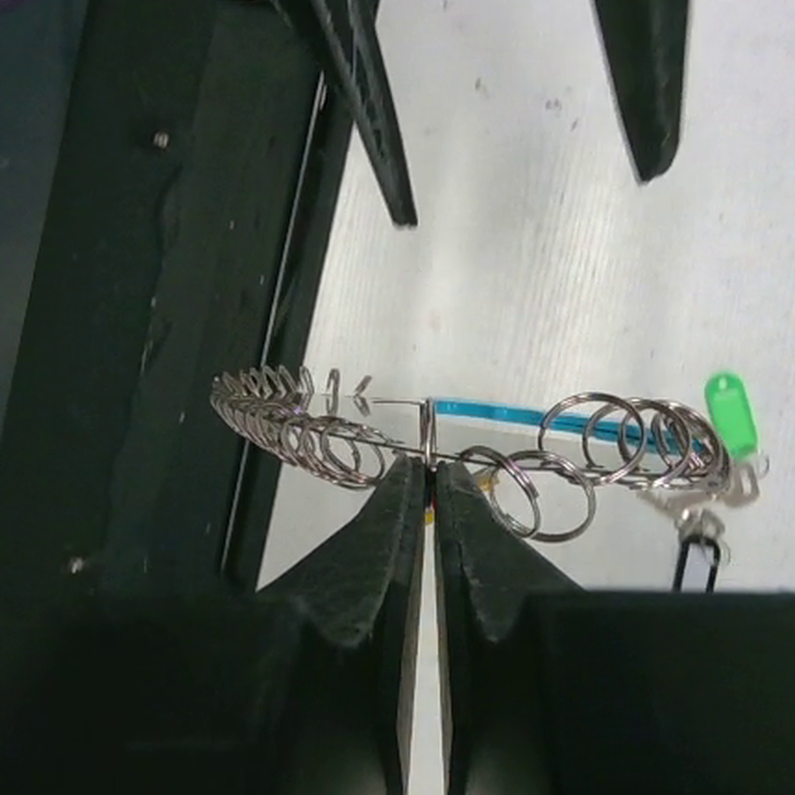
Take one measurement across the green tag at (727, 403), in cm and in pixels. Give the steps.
Actual size ≈ 4.6 cm
Edge pixels: (719, 375), (742, 455)
Apparent size = √((742 − 719)² + (455 − 375)²) = 83 px
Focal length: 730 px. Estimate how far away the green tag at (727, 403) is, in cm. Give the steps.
Depth = focal length × actual size / apparent size = 730 × 4.6 / 83 = 40.5 cm
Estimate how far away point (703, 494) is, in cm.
40.9
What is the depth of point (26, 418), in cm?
40.7
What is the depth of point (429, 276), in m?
0.409
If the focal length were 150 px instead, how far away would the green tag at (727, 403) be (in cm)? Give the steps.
Depth = focal length × actual size / apparent size = 150 × 4.6 / 83 = 8.3 cm
